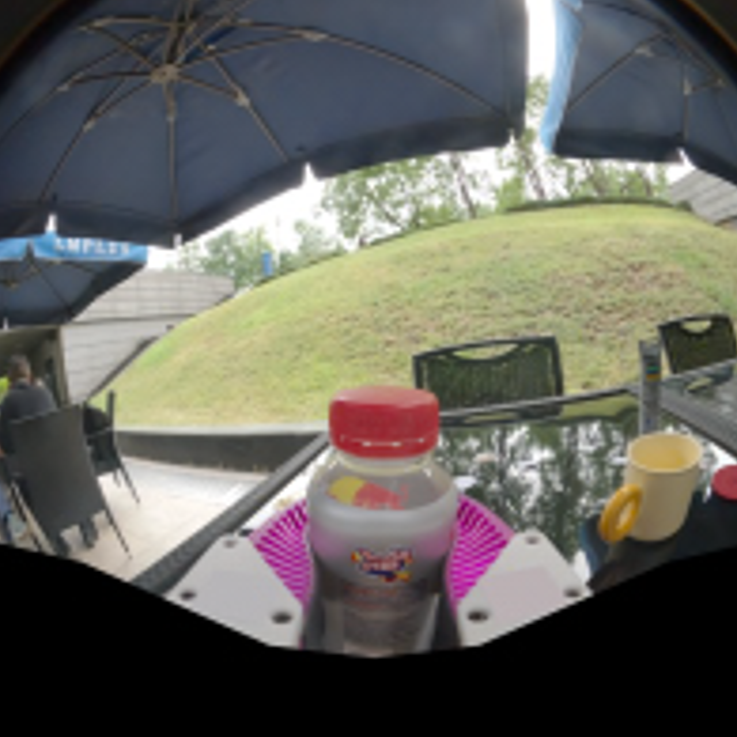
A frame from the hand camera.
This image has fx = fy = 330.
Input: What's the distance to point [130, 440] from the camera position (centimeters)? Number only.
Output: 314
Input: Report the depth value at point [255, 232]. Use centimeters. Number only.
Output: 513
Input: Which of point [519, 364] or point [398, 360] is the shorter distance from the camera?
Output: point [519, 364]
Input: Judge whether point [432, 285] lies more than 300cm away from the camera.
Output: Yep.
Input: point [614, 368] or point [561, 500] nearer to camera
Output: point [561, 500]
